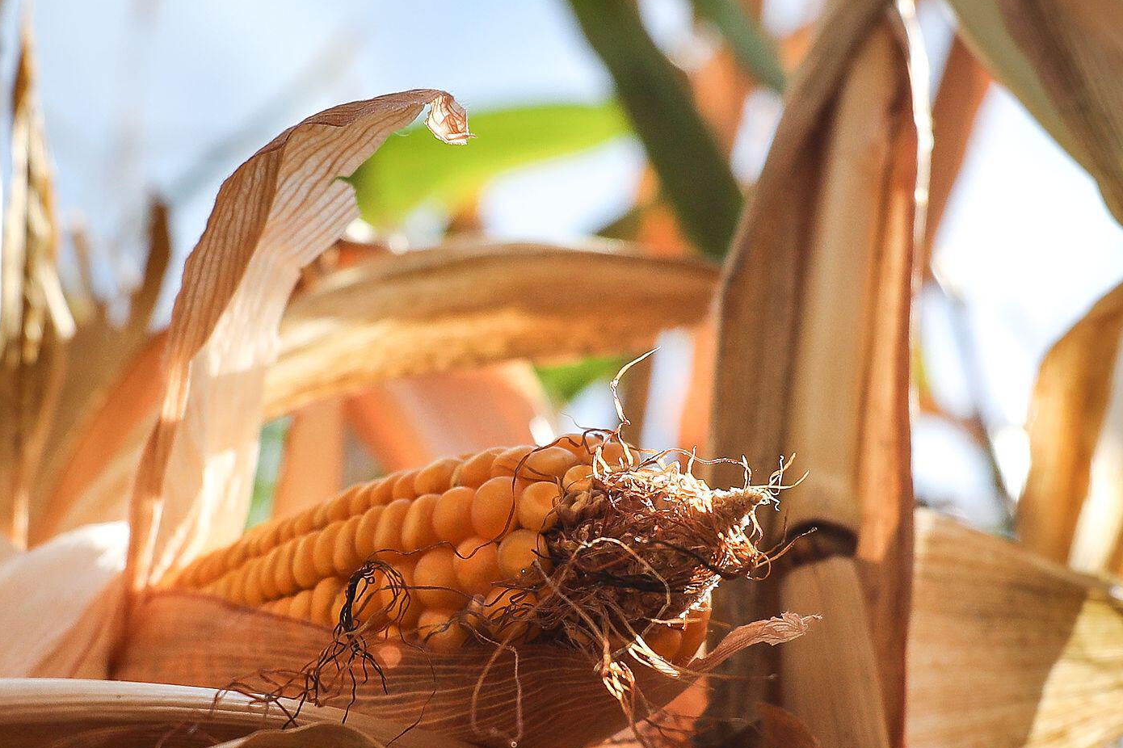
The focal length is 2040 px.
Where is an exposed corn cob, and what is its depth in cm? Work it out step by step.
Pixel: (501, 545)
Edges: (171, 584), (746, 526)
Apparent span = √((746 − 171)² + (584 − 526)²) = 578 px
Real span ≈ 12.4 cm
Distance from the camera = focal length × real span / apparent span = 2040 × 12.4 / 578 = 43.8 cm
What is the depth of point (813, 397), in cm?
50.2
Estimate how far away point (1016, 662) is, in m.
0.588
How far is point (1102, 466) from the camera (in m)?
0.670
